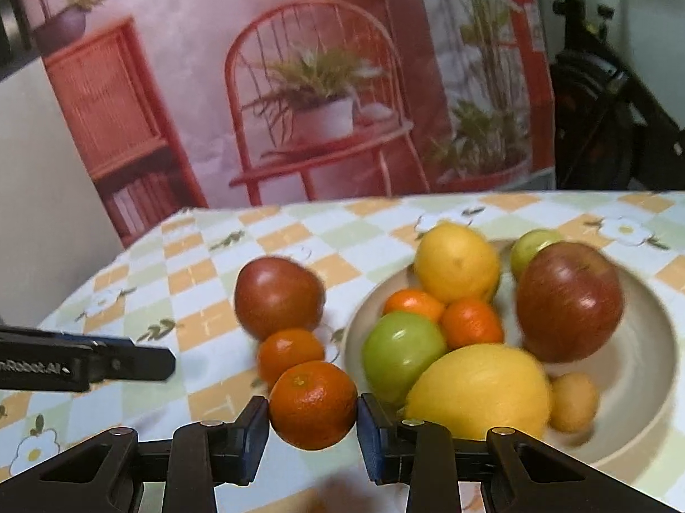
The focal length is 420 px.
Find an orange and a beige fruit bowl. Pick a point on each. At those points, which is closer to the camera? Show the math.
Orange: pixel (314, 396), depth ≈ 13.3 cm
Beige fruit bowl: pixel (633, 371), depth ≈ 17.7 cm
Depths: 13.3 < 17.7
Answer: orange
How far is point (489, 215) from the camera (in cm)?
37.3
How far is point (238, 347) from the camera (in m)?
0.311
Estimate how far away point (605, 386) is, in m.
0.180
